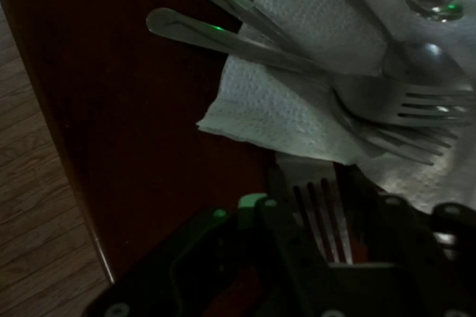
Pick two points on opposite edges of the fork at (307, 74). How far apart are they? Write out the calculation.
True size ≈ 18.0 cm
Edge pixels: (154, 33), (469, 119)
Apparent size = sqrt((469 - 154)^2 + (119 - 33)^2) = 327 px
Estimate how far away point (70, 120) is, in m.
0.20
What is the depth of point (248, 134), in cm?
18.0
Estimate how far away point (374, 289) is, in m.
0.09
